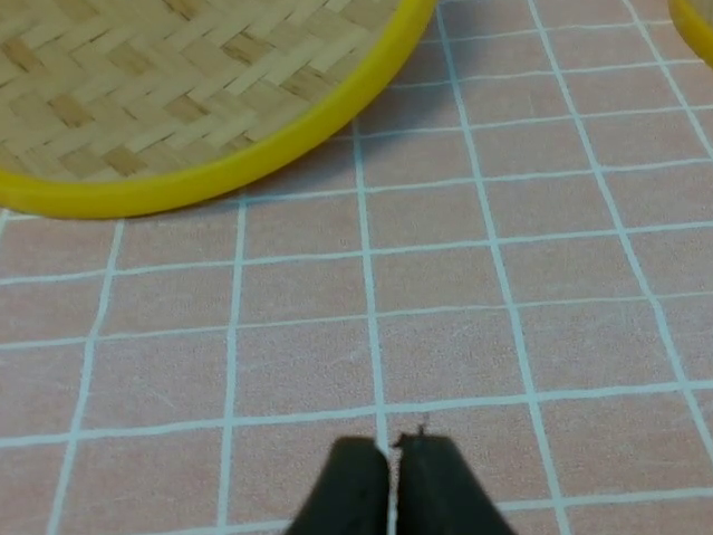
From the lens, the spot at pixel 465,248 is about 14.6 in away.
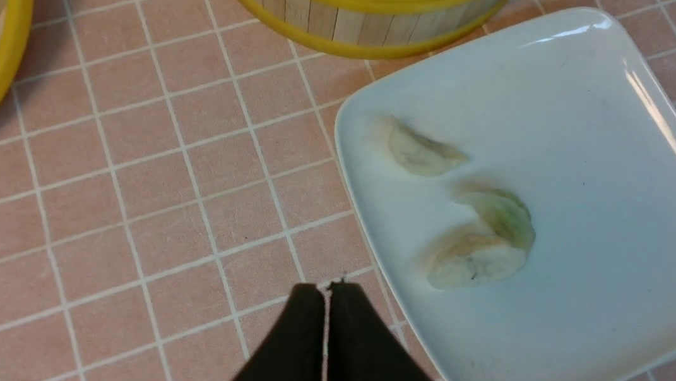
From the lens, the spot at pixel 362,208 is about 14.4 in away.
